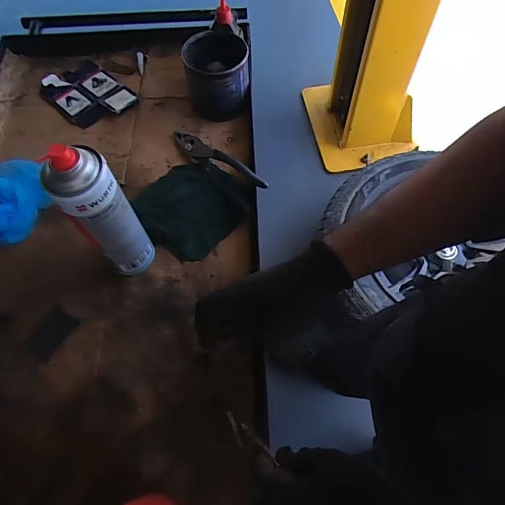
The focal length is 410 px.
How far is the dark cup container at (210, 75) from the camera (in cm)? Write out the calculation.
Endpoints: (212, 30), (212, 121)
Physical size ≈ 14.7 cm
Size in the image = 121 - 30 = 91 px
Depth = focal length * physical size / size in the image = 410 * 14.7 / 91 = 66.2 cm
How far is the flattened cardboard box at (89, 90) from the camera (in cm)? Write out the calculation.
Endpoints: (40, 82), (139, 100)
Physical size ≈ 17.6 cm
Size in the image = sqrt((139 - 40)^2 + (100 - 82)^2) = 101 px
Depth = focal length * physical size / size in the image = 410 * 17.6 / 101 = 71.4 cm
